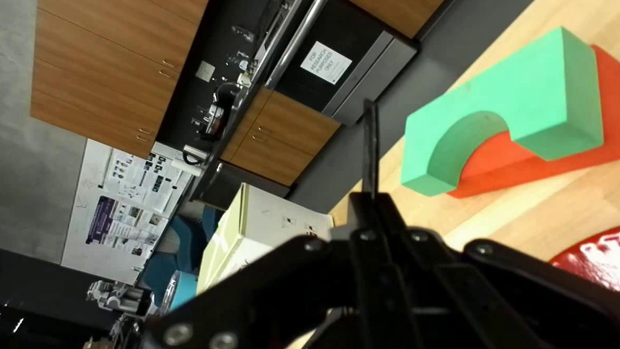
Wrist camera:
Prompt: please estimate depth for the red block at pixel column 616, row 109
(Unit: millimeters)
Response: 262 millimeters

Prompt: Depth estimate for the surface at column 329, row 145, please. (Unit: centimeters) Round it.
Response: 348 centimeters

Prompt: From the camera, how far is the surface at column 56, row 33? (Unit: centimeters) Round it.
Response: 274 centimeters

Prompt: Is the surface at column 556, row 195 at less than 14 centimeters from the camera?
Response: nope

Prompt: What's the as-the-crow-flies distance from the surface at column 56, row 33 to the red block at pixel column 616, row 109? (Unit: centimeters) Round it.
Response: 334 centimeters

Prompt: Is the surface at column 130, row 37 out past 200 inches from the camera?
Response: nope

